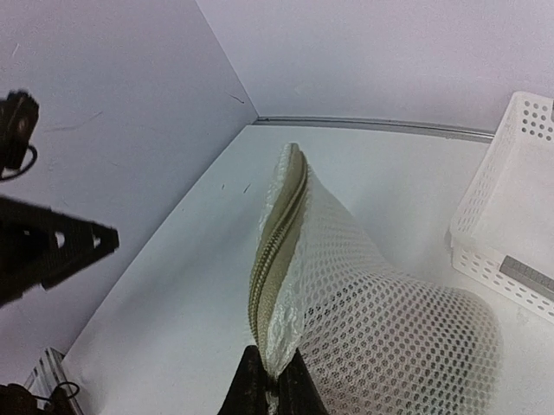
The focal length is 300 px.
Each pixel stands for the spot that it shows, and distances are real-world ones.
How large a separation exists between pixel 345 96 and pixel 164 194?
1.406 feet

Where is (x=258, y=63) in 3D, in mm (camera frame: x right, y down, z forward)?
(-29, -330, 622)

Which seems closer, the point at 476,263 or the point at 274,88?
the point at 476,263

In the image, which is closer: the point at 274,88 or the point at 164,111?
the point at 164,111

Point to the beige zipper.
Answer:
(279,251)

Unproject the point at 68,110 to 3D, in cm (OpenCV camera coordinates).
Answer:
(-35.9, -17.5, 42.5)

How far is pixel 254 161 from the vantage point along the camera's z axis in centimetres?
60.2

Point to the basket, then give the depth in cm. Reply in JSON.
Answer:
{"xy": [519, 216], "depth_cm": 28.7}

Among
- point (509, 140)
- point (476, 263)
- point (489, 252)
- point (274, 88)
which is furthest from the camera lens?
point (274, 88)

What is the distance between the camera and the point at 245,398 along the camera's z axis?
63 mm

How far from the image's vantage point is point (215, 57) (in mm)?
633

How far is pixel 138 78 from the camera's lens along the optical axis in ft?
1.678

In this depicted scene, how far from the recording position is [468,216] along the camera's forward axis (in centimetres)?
27.9

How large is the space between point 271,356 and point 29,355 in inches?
25.81

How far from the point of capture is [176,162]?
61.3cm

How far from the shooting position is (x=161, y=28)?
51.7cm

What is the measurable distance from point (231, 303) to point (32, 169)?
0.407 m

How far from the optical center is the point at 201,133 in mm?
647

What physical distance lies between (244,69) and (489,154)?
1.858ft
